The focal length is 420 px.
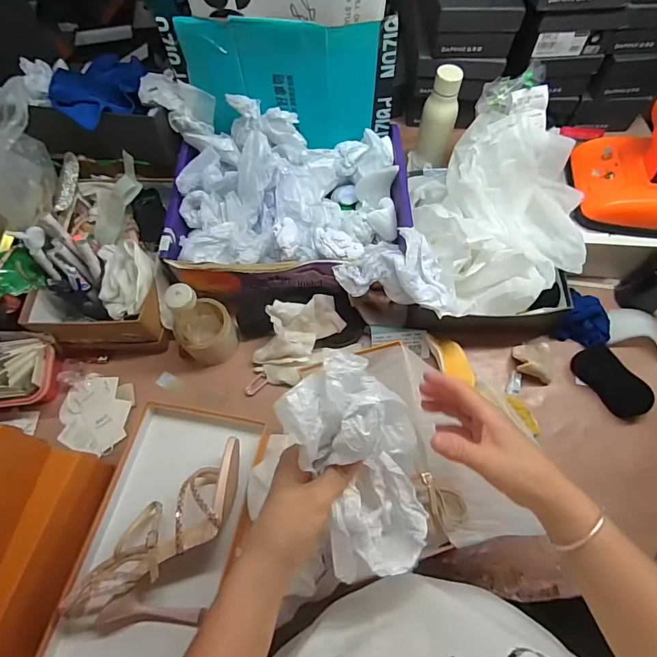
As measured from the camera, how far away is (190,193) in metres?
0.707

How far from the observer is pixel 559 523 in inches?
13.98

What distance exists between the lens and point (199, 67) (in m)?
0.663

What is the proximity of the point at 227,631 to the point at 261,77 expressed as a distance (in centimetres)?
71.9

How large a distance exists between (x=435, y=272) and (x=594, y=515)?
1.229 feet

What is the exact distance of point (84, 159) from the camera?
793mm

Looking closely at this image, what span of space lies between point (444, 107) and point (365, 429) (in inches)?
26.36

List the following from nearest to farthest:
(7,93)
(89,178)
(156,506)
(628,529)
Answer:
1. (156,506)
2. (628,529)
3. (7,93)
4. (89,178)

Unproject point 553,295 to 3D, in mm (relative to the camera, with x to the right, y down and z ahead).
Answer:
(391, -58, 696)

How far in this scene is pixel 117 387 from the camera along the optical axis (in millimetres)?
733

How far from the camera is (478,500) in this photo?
54.6 cm

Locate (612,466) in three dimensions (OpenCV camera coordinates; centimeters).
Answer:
(45.2, 21.7, 65.2)

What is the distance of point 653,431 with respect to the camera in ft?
2.173

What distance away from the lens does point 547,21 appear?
2.314 ft

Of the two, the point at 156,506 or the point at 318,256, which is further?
the point at 318,256

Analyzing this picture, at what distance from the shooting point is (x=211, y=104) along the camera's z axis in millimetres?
698

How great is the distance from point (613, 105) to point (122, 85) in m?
1.009

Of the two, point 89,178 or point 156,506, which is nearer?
point 156,506

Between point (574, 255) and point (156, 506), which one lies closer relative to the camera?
point (156, 506)

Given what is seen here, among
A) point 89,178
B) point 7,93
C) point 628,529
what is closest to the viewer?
point 628,529

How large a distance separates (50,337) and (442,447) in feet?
2.149

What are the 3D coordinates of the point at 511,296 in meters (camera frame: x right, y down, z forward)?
(0.297, -0.053, 0.654)

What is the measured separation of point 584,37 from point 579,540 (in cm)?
87.8
